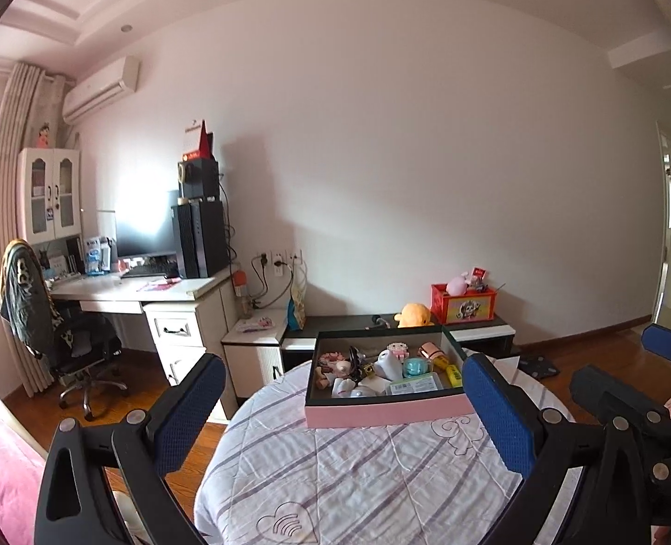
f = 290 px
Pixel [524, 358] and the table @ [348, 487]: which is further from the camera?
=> pixel [524, 358]
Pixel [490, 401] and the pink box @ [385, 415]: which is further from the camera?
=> the pink box @ [385, 415]
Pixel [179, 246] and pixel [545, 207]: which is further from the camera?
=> pixel [545, 207]
